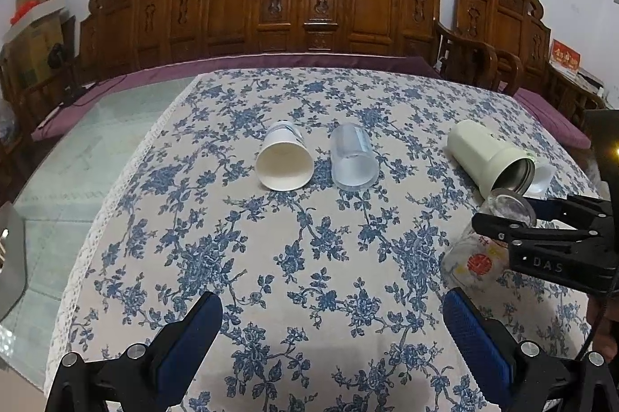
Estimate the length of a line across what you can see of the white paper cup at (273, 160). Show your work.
Actual size ≈ 6.6 cm
Endpoints: (255, 169), (305, 146)
Size in pixels = √((305 - 255)² + (169 - 146)²) = 55 px
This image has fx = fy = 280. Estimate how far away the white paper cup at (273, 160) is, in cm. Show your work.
Distance = focal length × actual size / size in pixels = 280 × 6.6 / 55 = 33.6 cm
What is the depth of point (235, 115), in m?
0.47
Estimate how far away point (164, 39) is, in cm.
103.2
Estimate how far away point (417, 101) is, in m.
0.57
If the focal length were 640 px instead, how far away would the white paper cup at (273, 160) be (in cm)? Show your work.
Distance = focal length × actual size / size in pixels = 640 × 6.6 / 55 = 76.8 cm
